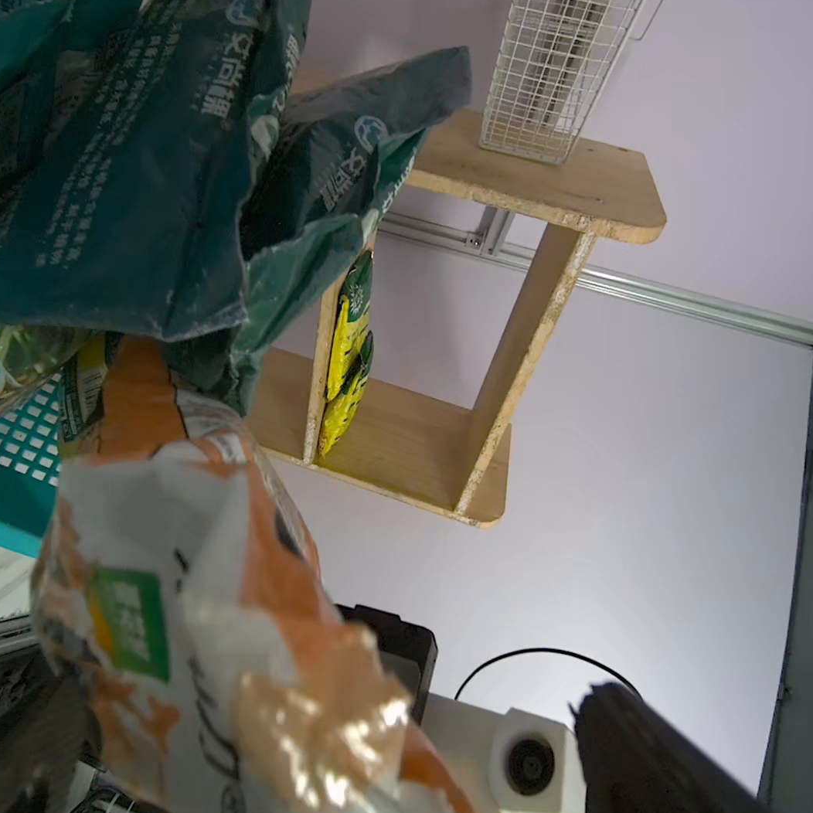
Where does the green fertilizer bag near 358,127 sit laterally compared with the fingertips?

Best guess: 0.9 cm right.

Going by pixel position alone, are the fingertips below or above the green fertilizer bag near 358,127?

In the shot, the fingertips are below the green fertilizer bag near 358,127.

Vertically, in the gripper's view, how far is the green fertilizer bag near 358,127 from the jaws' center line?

It's 9.0 cm up.

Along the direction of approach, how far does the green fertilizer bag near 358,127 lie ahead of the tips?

Around 20.3 cm to go.

